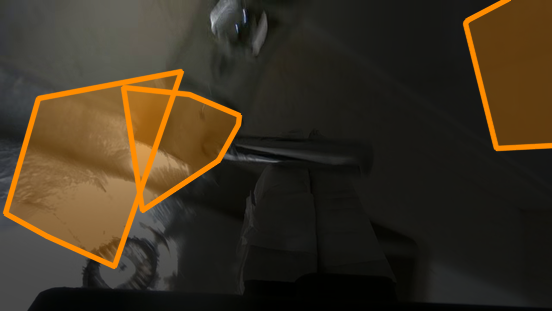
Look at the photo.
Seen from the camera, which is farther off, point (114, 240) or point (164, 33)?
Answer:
point (114, 240)
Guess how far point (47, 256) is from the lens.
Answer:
about 31.1 cm
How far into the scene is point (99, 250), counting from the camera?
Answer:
about 33.5 cm
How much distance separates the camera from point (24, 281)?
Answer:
about 30.1 cm
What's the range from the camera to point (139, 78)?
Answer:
about 21.9 cm
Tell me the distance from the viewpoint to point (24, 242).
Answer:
about 30.4 cm
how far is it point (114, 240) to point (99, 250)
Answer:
about 1.9 cm
